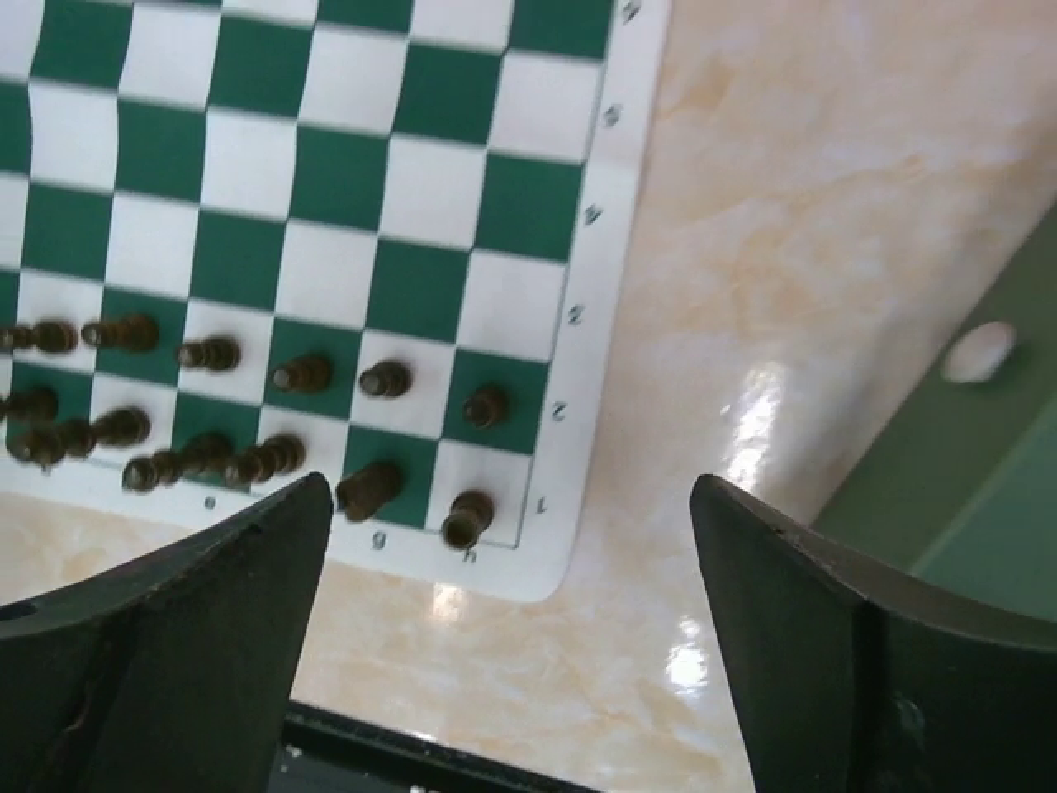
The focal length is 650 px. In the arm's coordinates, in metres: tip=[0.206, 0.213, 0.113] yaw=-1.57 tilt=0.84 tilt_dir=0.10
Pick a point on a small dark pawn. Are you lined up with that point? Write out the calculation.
Small dark pawn: at (387, 380)
Going straight down, the gripper lands at: (545, 443)
Gap right in the picture ≈ -0.055 m
Gap up in the picture ≈ 0.024 m
Picture right, in the arm's axes = (cos(yaw), sin(yaw)) = (cos(-1.57), sin(-1.57)) = (0.001, -1.000)
Picture up, in the arm's axes = (-sin(yaw), cos(yaw)) = (1.000, 0.001)
Move = gap right × picture right + gap up × picture up = -0.055 × (0.001, -1.000) + 0.024 × (1.000, 0.001) = (0.024, 0.055) m
New position = tip + move = (0.206, 0.213) + (0.024, 0.055) = (0.230, 0.268) m
Distance to move = √(0.024² + 0.055²) = 0.060 m
Lined up (within 0.02 m)? 0.060 ≥ 0.02, so no
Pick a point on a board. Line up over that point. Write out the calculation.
Board: at (357, 182)
Going straight down, the gripper lands at: (545, 443)
Gap right in the picture ≈ -0.073 m
Gap up in the picture ≈ 0.100 m
Picture right, in the arm's axes = (cos(yaw), sin(yaw)) = (cos(-1.57), sin(-1.57)) = (0.001, -1.000)
Picture up, in the arm's axes = (-sin(yaw), cos(yaw)) = (1.000, 0.001)
Move = gap right × picture right + gap up × picture up = -0.073 × (0.001, -1.000) + 0.100 × (1.000, 0.001) = (0.100, 0.073) m
New position = tip + move = (0.206, 0.213) + (0.100, 0.073) = (0.306, 0.286) m
Distance to move = √(0.100² + 0.073²) = 0.124 m
Lined up to begin with (within 0.02 m)? 0.124 ≥ 0.02, so no
